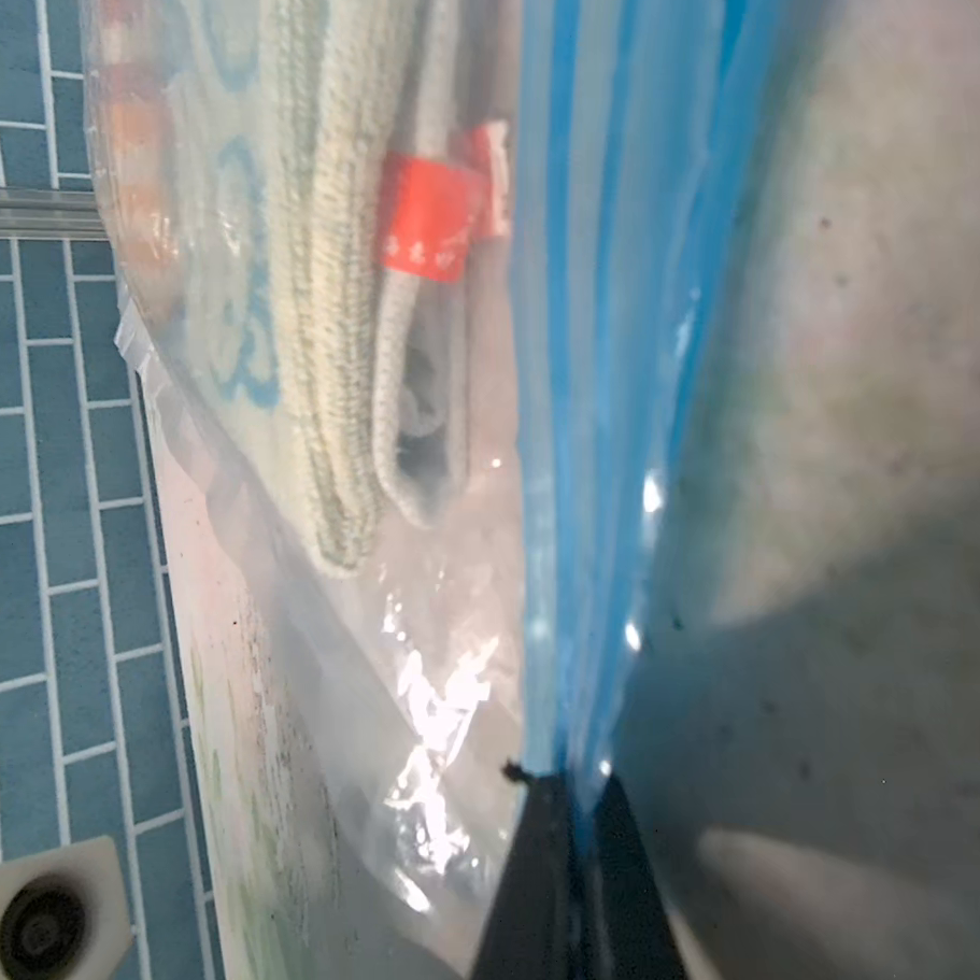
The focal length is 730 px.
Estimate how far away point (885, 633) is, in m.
0.064
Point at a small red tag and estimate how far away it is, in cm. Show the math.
Position in the image: (438, 192)
Edge pixels: (416, 275), (441, 161)
Size in the image = √((441 - 416)² + (275 - 161)²) = 117 px
Real size ≈ 1.7 cm
Depth = focal length × real size / size in the image = 730 × 1.7 / 117 = 10.6 cm
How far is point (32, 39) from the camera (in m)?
0.566
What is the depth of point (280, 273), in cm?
13.6
